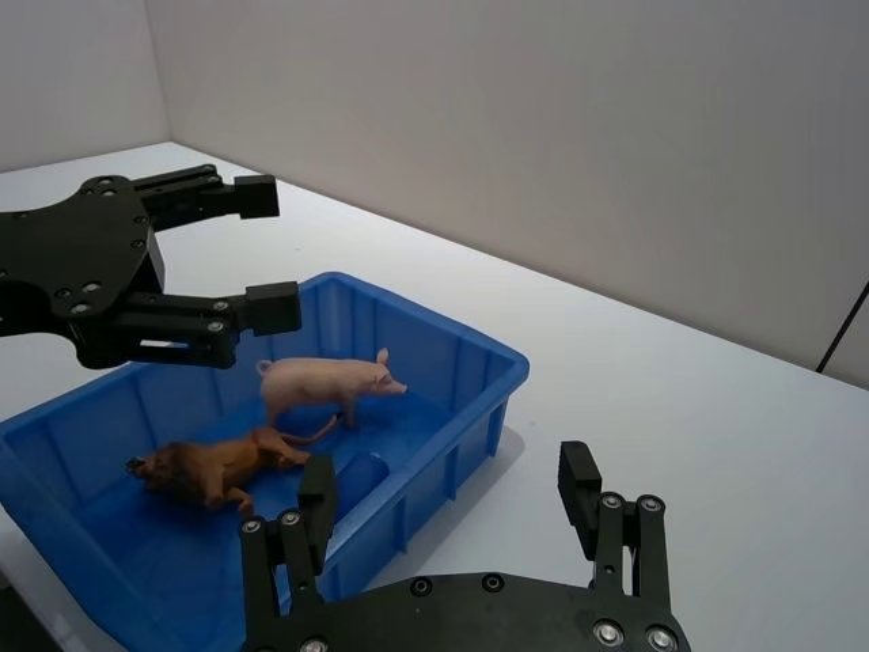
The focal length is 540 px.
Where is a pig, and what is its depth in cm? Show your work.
Position in the image: (293, 381)
Edges: (264, 398), (402, 384)
Apparent size = √((402 − 264)² + (398 − 384)²) = 139 px
True size ≈ 8.9 cm
Distance from the camera = focal length × true size ÷ apparent size = 540 × 8.9 ÷ 139 = 34.6 cm
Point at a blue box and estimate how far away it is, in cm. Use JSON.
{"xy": [150, 564], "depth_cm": 27.6}
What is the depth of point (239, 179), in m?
0.245
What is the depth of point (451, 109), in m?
0.558
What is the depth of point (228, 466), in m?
0.306
